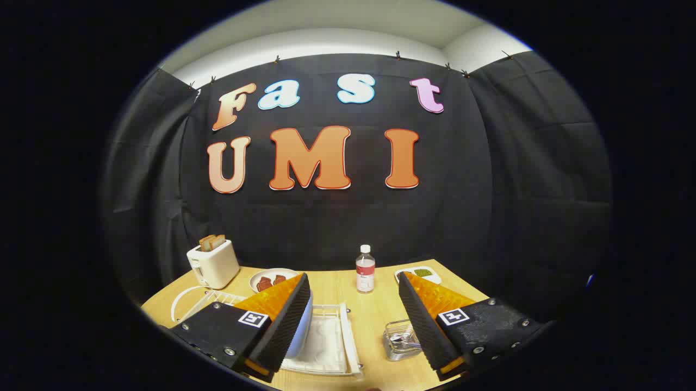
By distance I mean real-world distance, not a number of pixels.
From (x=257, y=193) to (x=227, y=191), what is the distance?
171mm

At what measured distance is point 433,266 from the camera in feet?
2.071

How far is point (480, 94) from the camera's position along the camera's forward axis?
0.595 meters

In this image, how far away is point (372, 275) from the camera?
0.483m

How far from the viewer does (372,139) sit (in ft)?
2.269

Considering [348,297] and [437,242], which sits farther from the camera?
[437,242]

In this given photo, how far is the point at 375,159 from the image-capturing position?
704 mm

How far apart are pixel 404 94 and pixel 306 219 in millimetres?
801

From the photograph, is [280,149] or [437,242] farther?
[437,242]

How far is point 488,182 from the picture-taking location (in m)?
0.695

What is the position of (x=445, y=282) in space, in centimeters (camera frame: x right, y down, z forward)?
(31.5, 31.4, 49.4)

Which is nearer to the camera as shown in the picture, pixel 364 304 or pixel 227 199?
pixel 364 304

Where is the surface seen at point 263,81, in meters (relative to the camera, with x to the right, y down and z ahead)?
(-0.457, -0.709, 0.607)

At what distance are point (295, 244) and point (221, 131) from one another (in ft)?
2.418

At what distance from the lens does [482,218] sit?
2.333 ft

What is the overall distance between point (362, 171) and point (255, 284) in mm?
637

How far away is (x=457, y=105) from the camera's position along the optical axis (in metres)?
0.681

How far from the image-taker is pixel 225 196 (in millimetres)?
680

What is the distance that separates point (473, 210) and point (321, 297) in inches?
30.60

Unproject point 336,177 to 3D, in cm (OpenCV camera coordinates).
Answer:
(-6.5, -11.4, 70.1)

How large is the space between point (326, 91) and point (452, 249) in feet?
3.429
